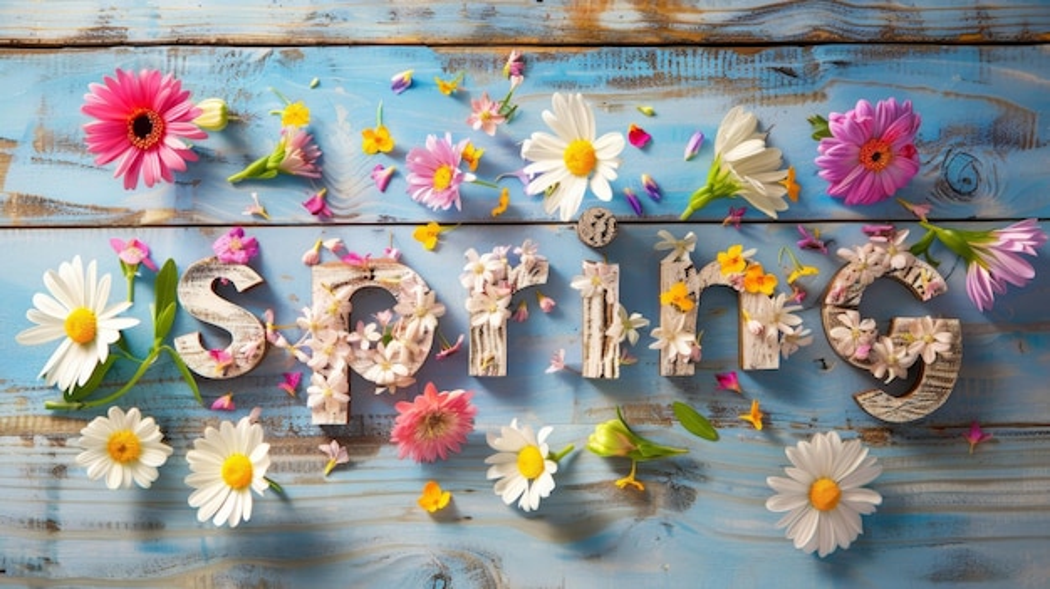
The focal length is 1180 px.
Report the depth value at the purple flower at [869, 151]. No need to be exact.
roughly 24 inches
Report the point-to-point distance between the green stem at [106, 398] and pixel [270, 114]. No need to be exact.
roughly 7 inches
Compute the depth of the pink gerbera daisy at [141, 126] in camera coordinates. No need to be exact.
roughly 24 inches
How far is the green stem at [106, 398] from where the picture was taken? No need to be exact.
roughly 25 inches
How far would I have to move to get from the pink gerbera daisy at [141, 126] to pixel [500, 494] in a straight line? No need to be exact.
roughly 11 inches
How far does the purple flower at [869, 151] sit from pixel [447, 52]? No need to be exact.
roughly 9 inches
